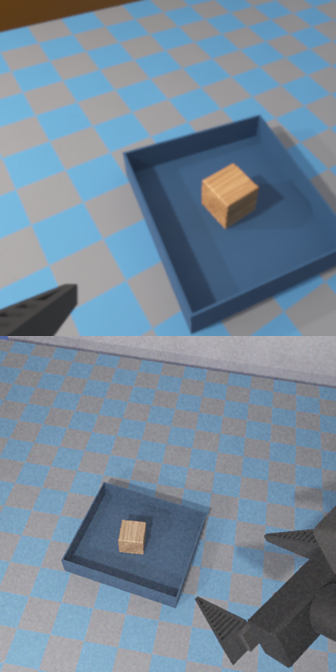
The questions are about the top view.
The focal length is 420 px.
As seen in the photo, which lies farther from the camera: the spot at pixel (x=125, y=311) or the spot at pixel (x=164, y=90)? Reply in plain English.
The spot at pixel (x=164, y=90) is deeper.
As seen in the photo, which lies farther from the camera: the block at (x=229, y=195) or the spot at pixel (x=274, y=77)? Reply in plain English.
The spot at pixel (x=274, y=77) is deeper.
Work out how far the tray at (x=249, y=241) is from the camera's viewpoint. Reply in plain English.
I'd say 36.8 cm.
What's the depth of the spot at pixel (x=87, y=306) in this frame? Reply in plain English.
I'd estimate 34.6 cm.
Find the real distance, not the image one, between the tray at (x=249, y=241) and the block at (x=229, y=195). Reply in plain English.
Best guess: 4.7 cm.
